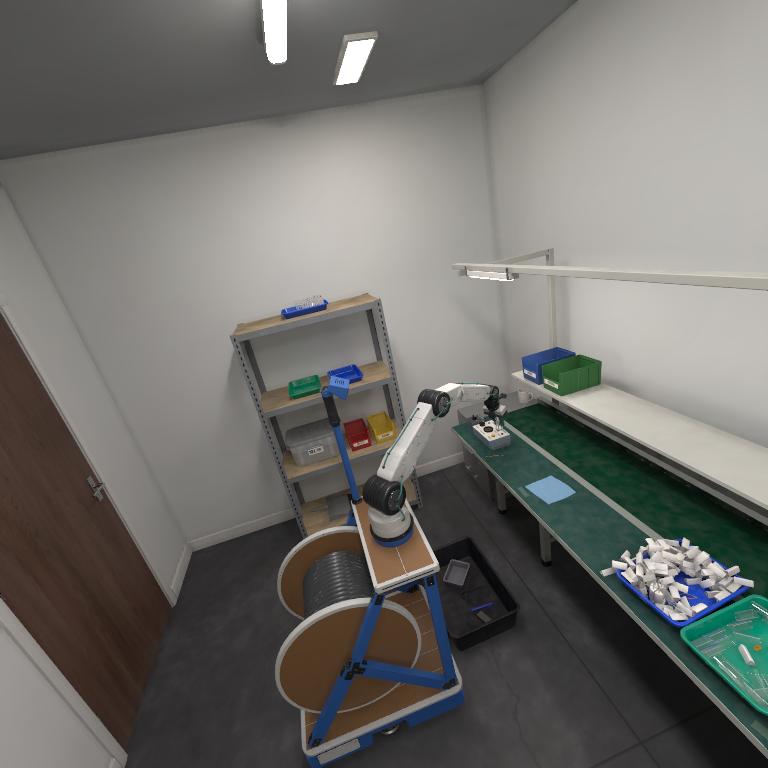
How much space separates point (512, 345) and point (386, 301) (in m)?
1.057

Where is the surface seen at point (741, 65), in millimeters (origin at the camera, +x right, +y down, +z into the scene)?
(1106, -986, 1157)

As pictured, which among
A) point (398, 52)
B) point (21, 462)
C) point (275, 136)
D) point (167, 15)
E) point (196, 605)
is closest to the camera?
point (167, 15)

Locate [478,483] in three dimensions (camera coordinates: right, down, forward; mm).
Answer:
(731, 770, 2892)

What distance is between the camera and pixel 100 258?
86.02 inches

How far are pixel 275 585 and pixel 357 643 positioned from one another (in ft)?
4.219

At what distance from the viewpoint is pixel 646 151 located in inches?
59.44

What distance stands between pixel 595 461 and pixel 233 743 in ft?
6.911

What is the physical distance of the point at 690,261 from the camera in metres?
1.463

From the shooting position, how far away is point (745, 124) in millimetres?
1187

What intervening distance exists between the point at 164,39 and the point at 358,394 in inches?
82.17

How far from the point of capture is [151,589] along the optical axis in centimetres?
227.7

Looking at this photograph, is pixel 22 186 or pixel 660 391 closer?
pixel 660 391

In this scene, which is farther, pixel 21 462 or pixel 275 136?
pixel 275 136

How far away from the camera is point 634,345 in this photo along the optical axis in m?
1.824

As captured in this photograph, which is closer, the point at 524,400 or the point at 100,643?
the point at 100,643

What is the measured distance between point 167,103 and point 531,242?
6.800 feet

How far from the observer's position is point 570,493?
5.365ft

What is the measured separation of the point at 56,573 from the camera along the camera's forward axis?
1.631 m

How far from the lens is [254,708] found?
5.882ft

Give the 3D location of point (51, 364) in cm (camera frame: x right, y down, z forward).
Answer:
(-174.9, -10.3, 196.7)

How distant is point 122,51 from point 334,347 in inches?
68.64

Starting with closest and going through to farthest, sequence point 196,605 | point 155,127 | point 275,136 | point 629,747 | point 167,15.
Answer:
point 167,15 < point 629,747 < point 155,127 < point 275,136 < point 196,605
